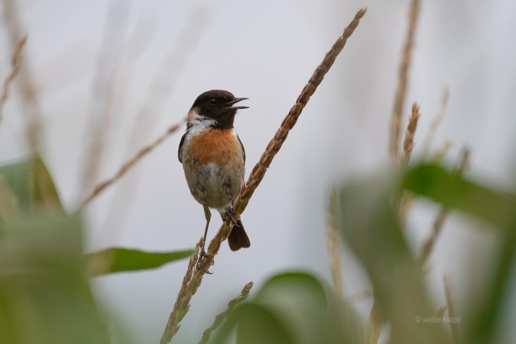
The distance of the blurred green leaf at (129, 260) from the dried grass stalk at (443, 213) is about 23.8 centimetres.
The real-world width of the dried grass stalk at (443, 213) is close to 0.6 centimetres.
